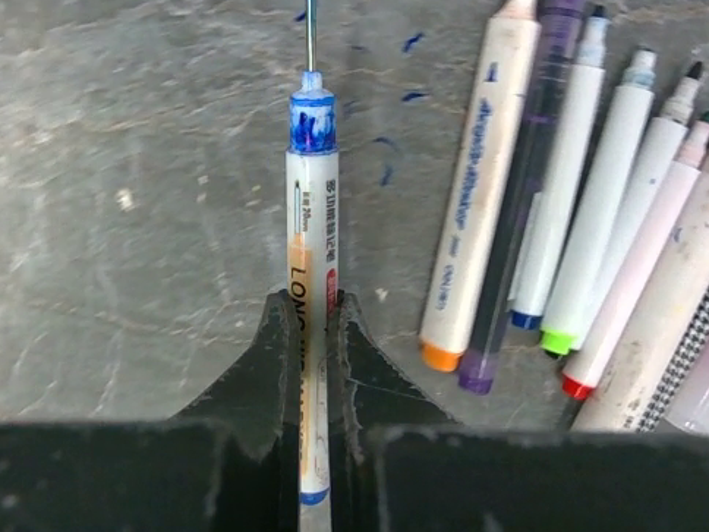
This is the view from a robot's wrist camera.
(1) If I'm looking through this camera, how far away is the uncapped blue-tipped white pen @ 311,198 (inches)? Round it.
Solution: Approx. 5 in.
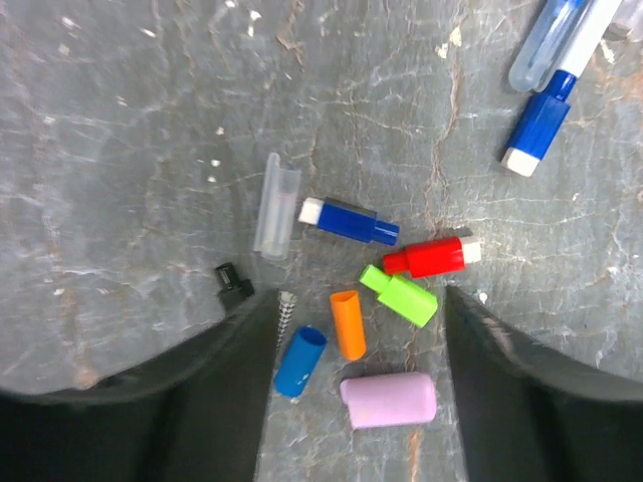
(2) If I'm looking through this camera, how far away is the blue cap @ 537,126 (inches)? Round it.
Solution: Approx. 6 in.
